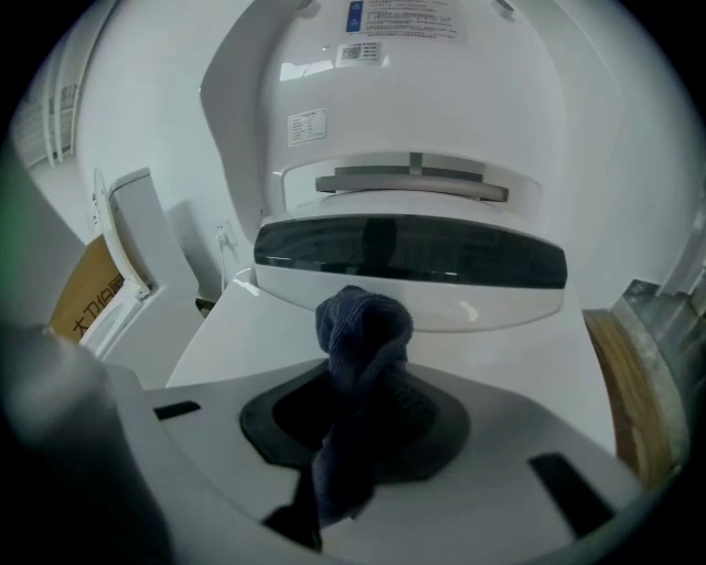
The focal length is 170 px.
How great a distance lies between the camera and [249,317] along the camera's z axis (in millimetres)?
138

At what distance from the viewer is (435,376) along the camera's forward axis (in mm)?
74

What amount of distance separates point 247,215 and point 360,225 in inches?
6.16

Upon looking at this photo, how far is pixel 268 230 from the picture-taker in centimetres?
15.3

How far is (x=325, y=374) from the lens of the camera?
8.4 cm

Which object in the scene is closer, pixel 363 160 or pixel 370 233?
pixel 370 233

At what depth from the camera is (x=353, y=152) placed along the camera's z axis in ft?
0.514

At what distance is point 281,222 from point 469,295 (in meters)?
0.176

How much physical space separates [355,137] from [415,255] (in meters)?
0.145

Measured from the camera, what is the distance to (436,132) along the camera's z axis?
130mm

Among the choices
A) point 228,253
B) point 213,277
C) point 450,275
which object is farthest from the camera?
point 213,277

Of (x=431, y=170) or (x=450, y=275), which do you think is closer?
(x=450, y=275)

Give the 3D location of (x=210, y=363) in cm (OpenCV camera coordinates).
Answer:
(-12.5, 7.4, 10.7)

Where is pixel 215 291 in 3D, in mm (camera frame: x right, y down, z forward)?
(-660, 63, 652)

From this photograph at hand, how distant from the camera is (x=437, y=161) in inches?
9.76

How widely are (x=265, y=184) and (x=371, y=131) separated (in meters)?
0.147

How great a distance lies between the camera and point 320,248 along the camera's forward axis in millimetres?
132
